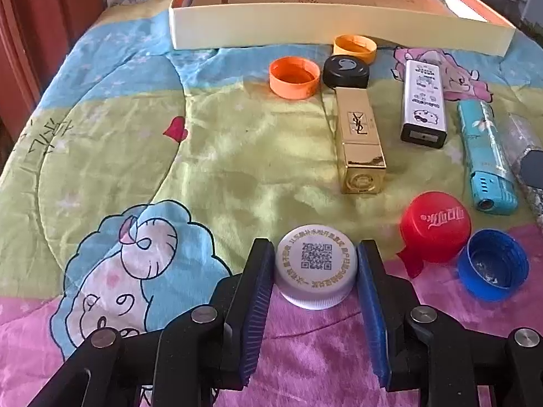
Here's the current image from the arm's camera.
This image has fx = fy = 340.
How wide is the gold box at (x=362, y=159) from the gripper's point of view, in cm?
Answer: Approximately 2.0cm.
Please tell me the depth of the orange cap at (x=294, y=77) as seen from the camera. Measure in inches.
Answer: It's roughly 8.2in from the lens.
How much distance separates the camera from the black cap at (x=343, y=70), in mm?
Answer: Somewhere near 206mm.
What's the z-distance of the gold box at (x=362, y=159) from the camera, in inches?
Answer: About 5.8in from the camera.
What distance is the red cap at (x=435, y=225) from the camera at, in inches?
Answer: It's roughly 5.1in from the lens.
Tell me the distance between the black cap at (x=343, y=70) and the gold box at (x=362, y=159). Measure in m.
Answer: roughly 0.082m
